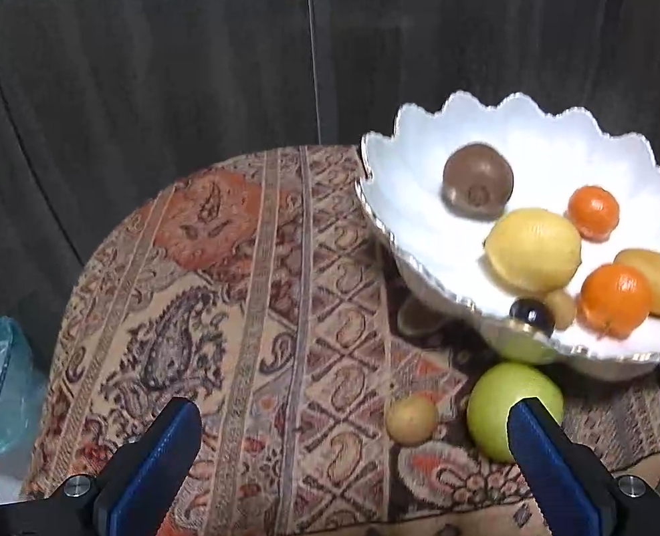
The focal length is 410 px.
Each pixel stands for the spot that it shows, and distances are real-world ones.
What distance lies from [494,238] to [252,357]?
0.16 metres

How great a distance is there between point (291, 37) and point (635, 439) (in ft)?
1.63

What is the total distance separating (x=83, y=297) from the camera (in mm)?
276

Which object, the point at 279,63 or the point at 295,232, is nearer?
the point at 295,232

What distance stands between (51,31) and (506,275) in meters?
0.53

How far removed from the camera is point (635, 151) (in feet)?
0.93

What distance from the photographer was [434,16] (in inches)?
16.94

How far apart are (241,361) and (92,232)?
0.44 metres

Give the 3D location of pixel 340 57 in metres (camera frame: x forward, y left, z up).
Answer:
(0.453, -0.010, 0.257)

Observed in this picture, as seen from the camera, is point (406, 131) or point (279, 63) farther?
point (279, 63)

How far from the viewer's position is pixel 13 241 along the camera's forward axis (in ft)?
1.65

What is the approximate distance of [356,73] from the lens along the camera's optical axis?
1.547 feet

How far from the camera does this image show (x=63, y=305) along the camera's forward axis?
0.61 meters

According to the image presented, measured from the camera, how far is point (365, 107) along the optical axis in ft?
1.66

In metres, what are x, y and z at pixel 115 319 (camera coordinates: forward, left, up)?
(0.259, 0.151, -0.034)

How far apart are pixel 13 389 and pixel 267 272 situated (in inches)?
22.36

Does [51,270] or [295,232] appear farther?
[51,270]

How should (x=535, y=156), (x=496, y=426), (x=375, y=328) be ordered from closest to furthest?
(x=496, y=426), (x=375, y=328), (x=535, y=156)

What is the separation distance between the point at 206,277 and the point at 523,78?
517 millimetres

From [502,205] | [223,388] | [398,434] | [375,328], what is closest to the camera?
[398,434]

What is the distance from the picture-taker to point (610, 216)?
0.26 meters

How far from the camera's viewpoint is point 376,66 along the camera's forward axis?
0.47 m

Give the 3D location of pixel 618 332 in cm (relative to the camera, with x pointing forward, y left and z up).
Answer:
(20.3, -17.5, -3.7)
